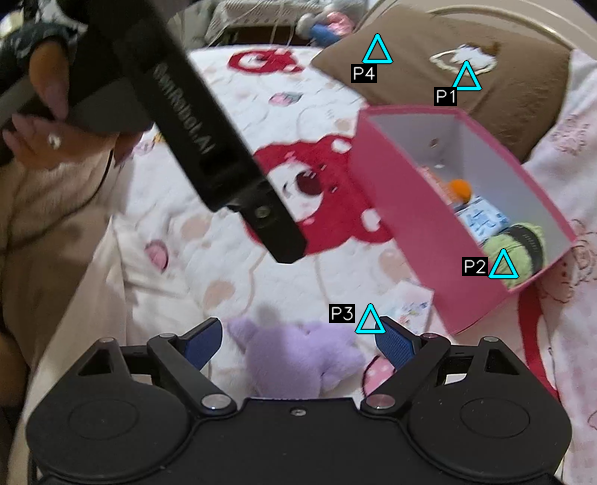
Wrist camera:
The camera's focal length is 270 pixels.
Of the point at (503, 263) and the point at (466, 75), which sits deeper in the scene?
the point at (466, 75)
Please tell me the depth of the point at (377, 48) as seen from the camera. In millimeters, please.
510 millimeters
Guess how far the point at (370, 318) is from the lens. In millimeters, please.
277 millimeters
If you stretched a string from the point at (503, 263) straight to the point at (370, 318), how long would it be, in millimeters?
173 millimeters
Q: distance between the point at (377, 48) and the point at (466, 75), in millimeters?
268 millimeters
